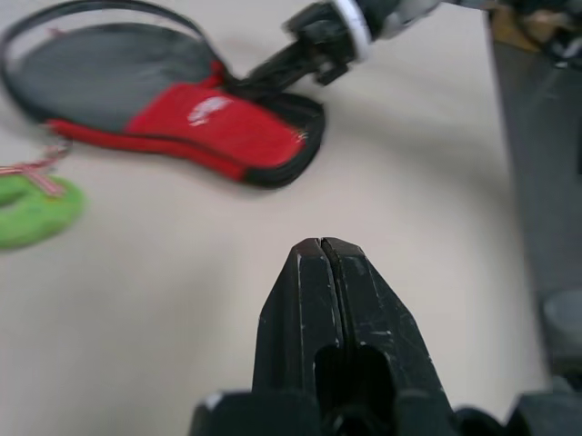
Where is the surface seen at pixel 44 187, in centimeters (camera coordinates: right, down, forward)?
(-15.5, -2.0, 22.3)

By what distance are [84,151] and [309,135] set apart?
17.2cm

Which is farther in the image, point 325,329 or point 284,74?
point 284,74

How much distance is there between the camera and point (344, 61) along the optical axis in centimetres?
29.9

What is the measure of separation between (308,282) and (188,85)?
281 mm

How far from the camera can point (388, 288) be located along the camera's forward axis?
2.82 inches

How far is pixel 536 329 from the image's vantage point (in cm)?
22.7

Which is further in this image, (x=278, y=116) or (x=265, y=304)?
(x=278, y=116)

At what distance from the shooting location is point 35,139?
0.27m

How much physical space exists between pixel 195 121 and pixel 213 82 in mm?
70

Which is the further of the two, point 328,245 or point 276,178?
point 276,178

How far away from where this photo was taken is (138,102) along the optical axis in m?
0.29

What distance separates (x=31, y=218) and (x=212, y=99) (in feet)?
0.50

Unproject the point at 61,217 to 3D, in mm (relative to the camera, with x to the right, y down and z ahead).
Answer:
(-144, -1, 222)

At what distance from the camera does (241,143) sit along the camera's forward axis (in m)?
0.26

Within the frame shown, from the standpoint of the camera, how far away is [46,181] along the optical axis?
0.23 m

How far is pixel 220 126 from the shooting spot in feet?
0.89
